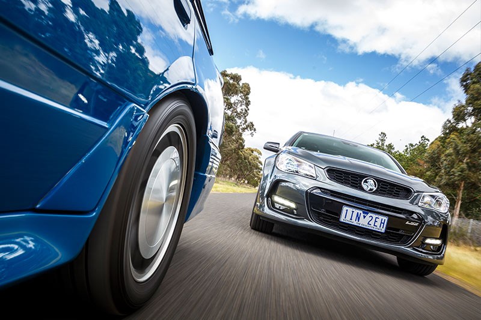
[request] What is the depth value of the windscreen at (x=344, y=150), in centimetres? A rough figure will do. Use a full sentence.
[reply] The windscreen at (x=344, y=150) appears at a camera distance of 494 centimetres.
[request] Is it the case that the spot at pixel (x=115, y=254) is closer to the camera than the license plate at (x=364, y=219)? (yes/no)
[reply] Yes.
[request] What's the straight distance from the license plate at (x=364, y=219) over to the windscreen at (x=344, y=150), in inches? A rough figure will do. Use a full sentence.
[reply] In the real scene, the license plate at (x=364, y=219) and the windscreen at (x=344, y=150) are separated by 57 inches, point to point.
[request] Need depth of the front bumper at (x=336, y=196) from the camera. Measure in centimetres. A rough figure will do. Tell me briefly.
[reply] The depth of the front bumper at (x=336, y=196) is 370 centimetres.
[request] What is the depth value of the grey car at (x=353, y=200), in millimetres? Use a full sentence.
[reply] From the lens, the grey car at (x=353, y=200) is about 3692 millimetres away.
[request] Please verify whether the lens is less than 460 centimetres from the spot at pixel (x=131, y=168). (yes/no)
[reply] Yes.
